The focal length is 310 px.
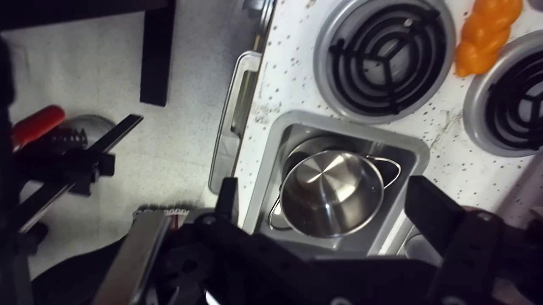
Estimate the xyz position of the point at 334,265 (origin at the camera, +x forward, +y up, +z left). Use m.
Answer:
(0.089, -0.032, -0.018)

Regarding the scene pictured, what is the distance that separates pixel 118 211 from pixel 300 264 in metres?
1.17

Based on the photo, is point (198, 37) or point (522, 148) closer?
point (522, 148)

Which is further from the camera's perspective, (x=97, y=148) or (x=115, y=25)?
(x=115, y=25)

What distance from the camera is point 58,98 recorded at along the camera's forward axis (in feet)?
3.01

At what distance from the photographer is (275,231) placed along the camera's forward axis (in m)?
0.41

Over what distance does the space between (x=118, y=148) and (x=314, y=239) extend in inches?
31.88

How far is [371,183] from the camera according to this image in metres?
0.37

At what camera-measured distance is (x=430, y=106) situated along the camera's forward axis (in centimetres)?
33.6

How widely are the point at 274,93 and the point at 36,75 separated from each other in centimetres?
88.8

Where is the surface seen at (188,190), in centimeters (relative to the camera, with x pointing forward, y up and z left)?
(106.9, -12.9, 28.4)

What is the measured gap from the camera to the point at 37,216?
233 mm

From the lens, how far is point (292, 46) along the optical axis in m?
0.30

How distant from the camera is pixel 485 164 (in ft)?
1.20

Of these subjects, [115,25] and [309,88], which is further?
[115,25]

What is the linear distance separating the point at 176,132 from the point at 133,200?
1.027ft

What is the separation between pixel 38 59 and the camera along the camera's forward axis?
865mm

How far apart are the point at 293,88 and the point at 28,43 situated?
2.922 ft

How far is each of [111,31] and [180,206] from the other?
588 millimetres

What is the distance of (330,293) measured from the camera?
7.3 centimetres

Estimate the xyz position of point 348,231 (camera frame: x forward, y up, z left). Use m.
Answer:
(0.392, -0.099, -0.096)
